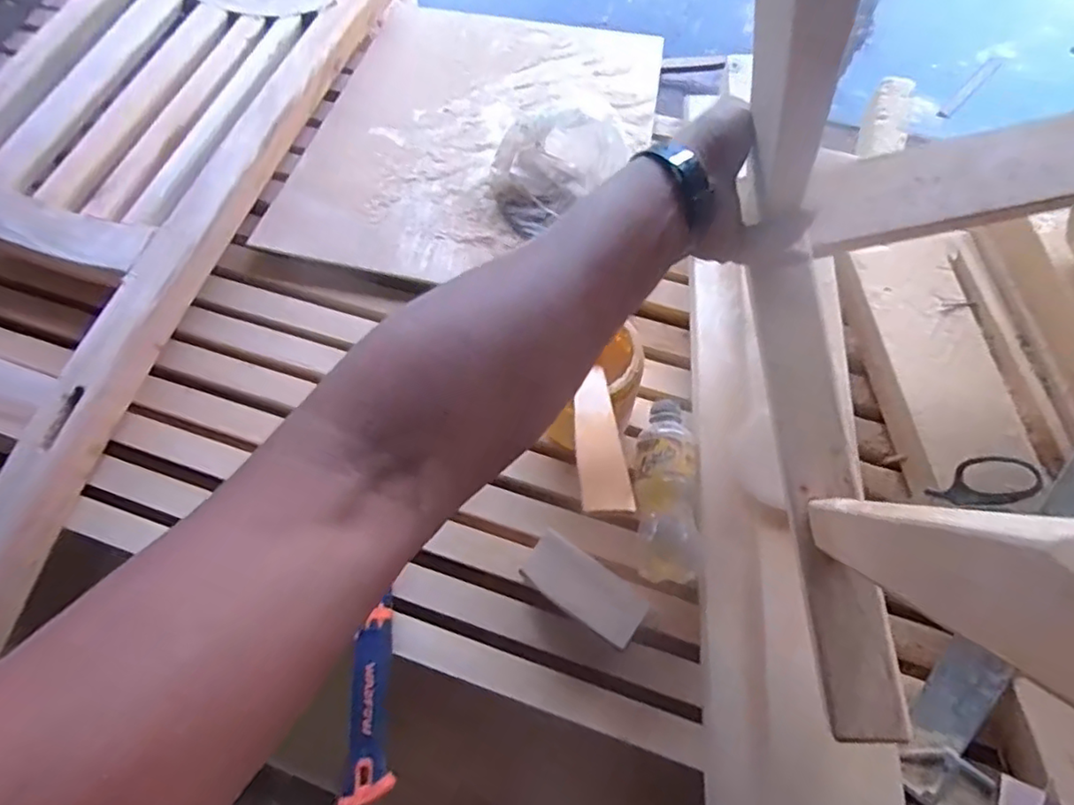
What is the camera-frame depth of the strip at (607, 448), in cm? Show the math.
Opposite edges: (593, 366), (622, 512)
Real span across the line of sight ≈ 10.4 cm
Span in the image = √((622 - 593)² + (512 - 366)²) = 149 px
Focal length ≈ 610 px
Distance from the camera = focal length × real span / span in the image = 610 × 10.4 / 149 = 42.6 cm
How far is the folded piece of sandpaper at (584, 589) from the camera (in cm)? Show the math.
Opposite edges: (532, 552), (639, 626)
Real span across the line of sight ≈ 11.4 cm
Span in the image = √((639 - 532)² + (626 - 552)²) = 130 px
Distance from the camera = focal length × real span / span in the image = 610 × 11.4 / 130 = 53.5 cm
